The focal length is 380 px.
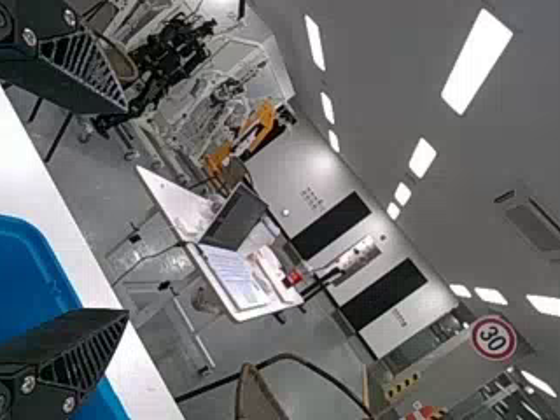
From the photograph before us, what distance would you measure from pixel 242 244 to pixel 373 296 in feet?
26.007

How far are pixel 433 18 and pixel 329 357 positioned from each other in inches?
181.44

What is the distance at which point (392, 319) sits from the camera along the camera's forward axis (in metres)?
8.912

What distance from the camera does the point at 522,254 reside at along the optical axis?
4.522 metres

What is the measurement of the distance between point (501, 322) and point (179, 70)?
4.222 m

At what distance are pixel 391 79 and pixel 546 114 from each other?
193.9 cm

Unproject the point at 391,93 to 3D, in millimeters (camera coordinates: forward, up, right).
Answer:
(4598, 1396, 1327)

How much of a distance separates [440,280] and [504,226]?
4.853 metres

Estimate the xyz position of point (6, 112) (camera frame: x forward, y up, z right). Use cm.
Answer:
(57.7, 15.4, -43.4)

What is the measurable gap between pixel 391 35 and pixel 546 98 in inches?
64.62

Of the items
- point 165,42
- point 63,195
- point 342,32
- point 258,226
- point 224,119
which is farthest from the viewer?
point 224,119

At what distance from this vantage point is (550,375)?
6.831m

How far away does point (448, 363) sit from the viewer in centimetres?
712.9

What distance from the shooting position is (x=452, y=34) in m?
2.957

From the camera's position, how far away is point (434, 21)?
119.39 inches

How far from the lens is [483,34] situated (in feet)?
8.363

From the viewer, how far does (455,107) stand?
3481 millimetres

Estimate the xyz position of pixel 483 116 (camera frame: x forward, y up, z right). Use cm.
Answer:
(335.6, 81.4, 176.7)

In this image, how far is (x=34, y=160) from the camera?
0.560 meters

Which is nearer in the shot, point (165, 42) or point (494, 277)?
point (165, 42)

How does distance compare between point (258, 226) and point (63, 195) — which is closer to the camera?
point (258, 226)

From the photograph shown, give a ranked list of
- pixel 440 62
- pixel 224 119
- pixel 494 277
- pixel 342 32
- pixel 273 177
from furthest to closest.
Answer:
pixel 273 177 > pixel 494 277 > pixel 224 119 > pixel 342 32 > pixel 440 62

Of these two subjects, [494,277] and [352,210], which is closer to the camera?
[494,277]
